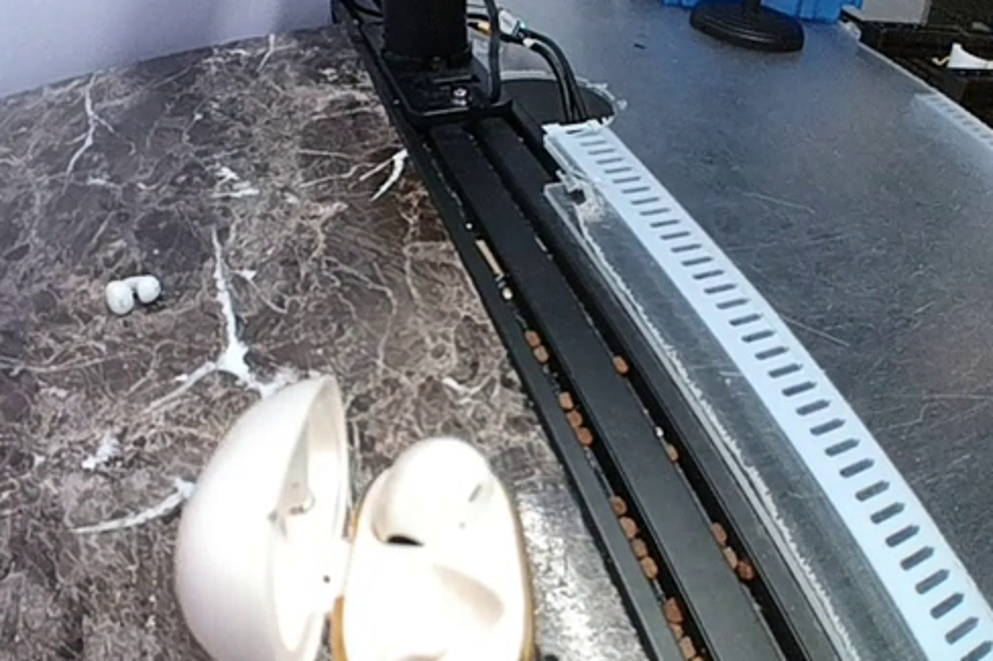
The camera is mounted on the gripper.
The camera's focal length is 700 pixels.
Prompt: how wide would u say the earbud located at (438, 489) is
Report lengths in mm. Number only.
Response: 17

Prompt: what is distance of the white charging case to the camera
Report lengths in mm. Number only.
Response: 77

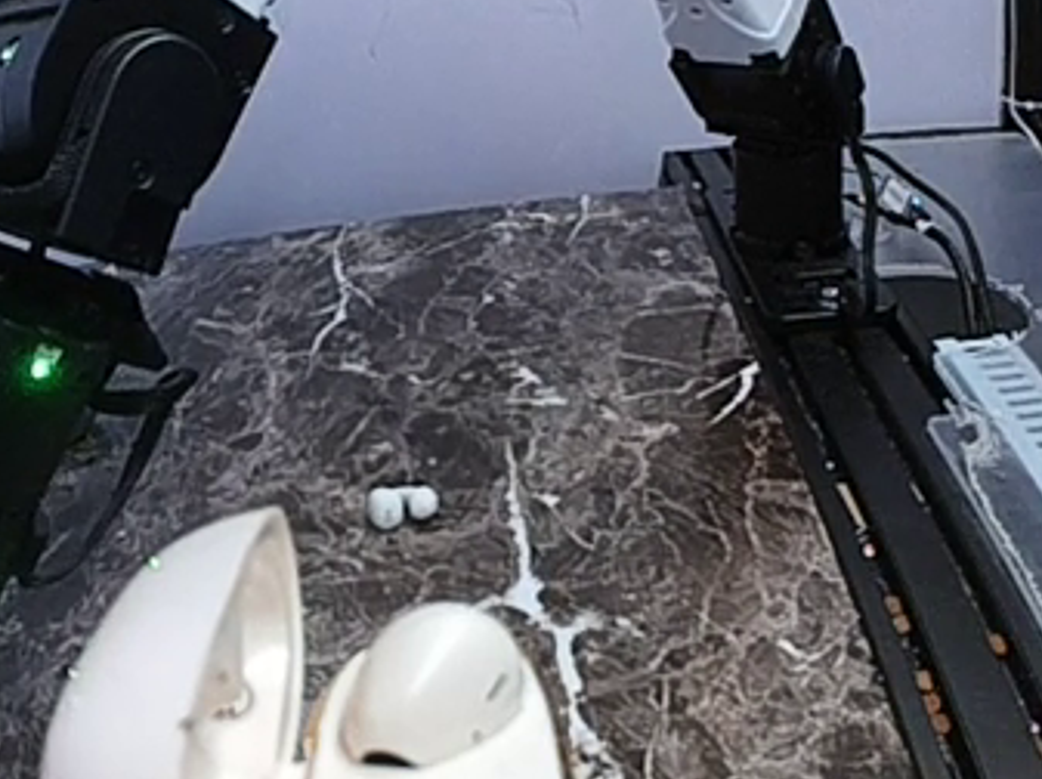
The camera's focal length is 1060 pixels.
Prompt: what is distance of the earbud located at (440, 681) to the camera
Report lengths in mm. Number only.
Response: 88

